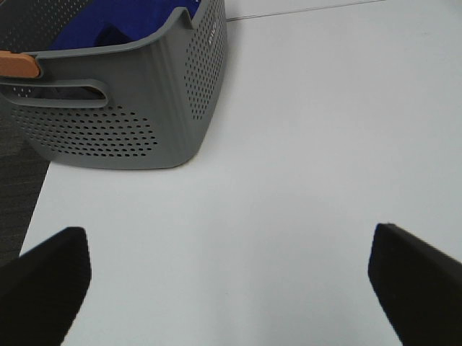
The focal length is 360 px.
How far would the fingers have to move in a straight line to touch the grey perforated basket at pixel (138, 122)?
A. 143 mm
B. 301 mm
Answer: B
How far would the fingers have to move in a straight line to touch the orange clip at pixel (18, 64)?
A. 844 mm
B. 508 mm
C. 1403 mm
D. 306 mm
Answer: D
